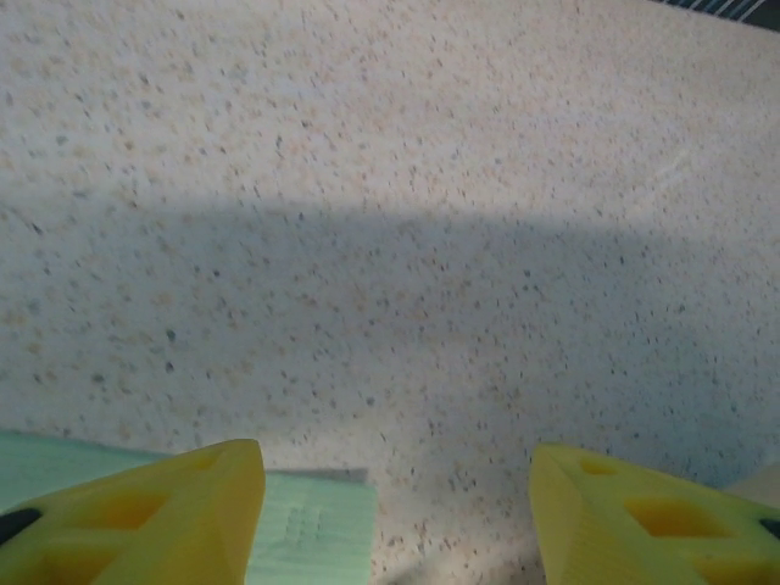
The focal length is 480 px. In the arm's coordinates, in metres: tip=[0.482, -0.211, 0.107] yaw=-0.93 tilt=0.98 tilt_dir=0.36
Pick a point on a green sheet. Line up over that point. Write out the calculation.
Green sheet: at (315, 530)
Spot straight below the gripper: (301, 490)
Gap right in the image ≈ 0.006 m
Gap up in the image ≈ -0.013 m
Image right, in the arm's axes = (cos(yaw), sin(yaw)) = (cos(-0.93), sin(-0.93)) = (0.598, -0.802)
Image up, in the arm's axes = (-sin(yaw), cos(yaw)) = (0.802, 0.598)
Move = gap right · image right + gap up · image up = 0.006 · (0.598, -0.802) + (-0.013) · (0.802, 0.598) = (-0.007, -0.013) m
New position = tip + move = (0.482, -0.211) + (-0.007, -0.013) = (0.475, -0.224) m
Length of the move = √((-0.007)² + (-0.013)²) = 0.015 m
Lined up to begin with (within 0.02 m)? 0.015 < 0.02, so yes
